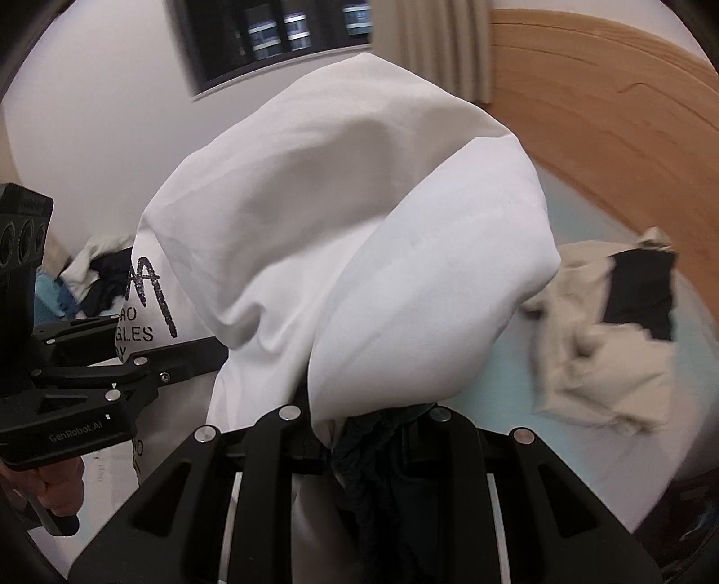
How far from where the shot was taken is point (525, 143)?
29.80 inches

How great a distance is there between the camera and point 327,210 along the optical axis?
0.114m

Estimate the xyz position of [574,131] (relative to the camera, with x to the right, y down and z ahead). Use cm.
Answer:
(61.2, -47.5, 53.3)

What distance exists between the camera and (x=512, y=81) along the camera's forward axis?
2.148 feet

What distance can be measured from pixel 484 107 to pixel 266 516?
124.6 cm

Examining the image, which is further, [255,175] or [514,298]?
[255,175]

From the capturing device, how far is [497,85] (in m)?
0.727

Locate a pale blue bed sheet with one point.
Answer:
[606, 449]

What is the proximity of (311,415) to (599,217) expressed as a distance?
0.737 meters

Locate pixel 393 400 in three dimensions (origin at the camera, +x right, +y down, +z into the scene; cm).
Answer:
(0.8, 2.9, 7.2)

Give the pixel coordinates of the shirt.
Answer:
(359, 215)

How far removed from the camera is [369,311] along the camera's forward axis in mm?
76

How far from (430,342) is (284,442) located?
0.050 m

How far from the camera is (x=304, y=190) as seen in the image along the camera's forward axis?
0.367 feet

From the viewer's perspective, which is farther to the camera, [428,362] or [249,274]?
[249,274]

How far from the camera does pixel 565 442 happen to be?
264 mm

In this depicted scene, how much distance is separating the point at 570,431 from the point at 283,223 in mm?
419

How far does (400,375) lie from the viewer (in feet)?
0.227

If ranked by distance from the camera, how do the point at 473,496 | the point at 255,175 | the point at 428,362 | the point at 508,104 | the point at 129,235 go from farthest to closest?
the point at 129,235
the point at 508,104
the point at 255,175
the point at 428,362
the point at 473,496

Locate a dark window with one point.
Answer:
(269, 40)
